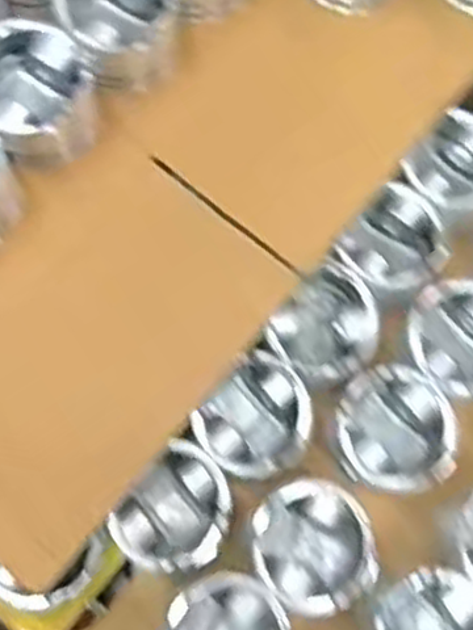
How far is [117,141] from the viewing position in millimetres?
747

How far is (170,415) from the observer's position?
0.728 meters

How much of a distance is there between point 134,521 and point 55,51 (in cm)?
36.7

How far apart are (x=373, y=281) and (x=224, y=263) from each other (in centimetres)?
12.6

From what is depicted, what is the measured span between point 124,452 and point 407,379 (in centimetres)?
23.4

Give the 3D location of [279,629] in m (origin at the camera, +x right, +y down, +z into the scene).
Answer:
(0.031, 0.229, 0.694)

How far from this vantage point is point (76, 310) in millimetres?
756

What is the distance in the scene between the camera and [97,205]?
29.59 inches

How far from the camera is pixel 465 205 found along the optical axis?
78.6 centimetres

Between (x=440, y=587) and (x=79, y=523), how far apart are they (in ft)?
0.924

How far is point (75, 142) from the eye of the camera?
0.724m

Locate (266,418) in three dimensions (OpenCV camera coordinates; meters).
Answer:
(0.025, 0.086, 0.786)

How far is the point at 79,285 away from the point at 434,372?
0.982ft

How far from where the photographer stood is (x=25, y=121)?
2.215 feet

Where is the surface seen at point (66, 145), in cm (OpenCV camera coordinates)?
(-13.5, -13.5, 71.4)

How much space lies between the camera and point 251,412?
78.4 centimetres

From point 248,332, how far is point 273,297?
34 mm

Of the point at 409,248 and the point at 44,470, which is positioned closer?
the point at 44,470

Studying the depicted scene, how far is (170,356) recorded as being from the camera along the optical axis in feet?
2.436
